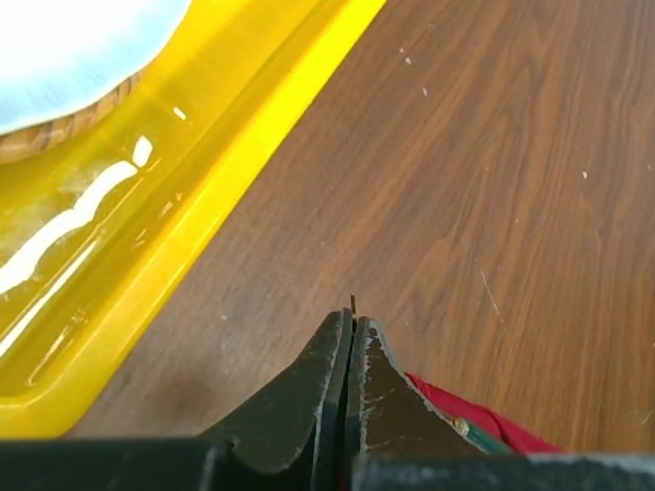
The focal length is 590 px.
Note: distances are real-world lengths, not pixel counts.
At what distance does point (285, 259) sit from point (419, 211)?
8.8 cm

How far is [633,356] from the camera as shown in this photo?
40.0 cm

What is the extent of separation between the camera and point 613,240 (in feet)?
1.387

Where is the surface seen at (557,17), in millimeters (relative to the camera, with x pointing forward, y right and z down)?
(455, 187, -186)

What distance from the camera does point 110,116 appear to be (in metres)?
0.218

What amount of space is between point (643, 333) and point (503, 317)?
0.166 m

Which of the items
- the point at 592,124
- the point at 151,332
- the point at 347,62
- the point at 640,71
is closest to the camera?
the point at 151,332

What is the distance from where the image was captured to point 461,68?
357 millimetres

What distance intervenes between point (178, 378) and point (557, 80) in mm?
357

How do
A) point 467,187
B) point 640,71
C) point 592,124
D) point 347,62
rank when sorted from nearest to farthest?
point 347,62, point 467,187, point 592,124, point 640,71

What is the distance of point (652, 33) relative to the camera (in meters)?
0.580

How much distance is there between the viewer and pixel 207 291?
0.742 ft

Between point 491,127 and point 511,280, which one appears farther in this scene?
point 491,127

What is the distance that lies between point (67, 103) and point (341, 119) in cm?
15.1

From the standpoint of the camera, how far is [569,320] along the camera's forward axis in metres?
0.363

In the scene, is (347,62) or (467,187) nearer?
(347,62)

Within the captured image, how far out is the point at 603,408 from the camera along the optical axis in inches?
14.28

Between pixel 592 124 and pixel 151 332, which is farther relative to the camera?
pixel 592 124

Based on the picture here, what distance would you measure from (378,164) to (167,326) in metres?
0.134

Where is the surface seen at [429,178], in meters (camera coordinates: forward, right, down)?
(0.316, 0.056, -0.037)

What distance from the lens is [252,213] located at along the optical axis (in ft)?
0.806

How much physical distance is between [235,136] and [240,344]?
3.45 inches

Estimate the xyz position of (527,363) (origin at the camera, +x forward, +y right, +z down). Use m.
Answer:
(0.328, 0.115, 0.068)
